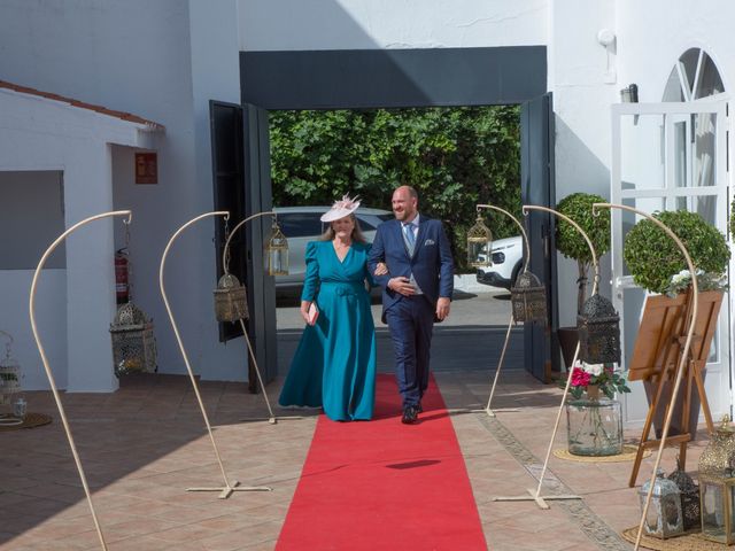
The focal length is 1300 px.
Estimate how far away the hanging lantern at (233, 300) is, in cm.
993.8
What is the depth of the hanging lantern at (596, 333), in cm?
718.0
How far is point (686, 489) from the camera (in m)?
6.33
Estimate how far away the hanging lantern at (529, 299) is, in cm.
981.2
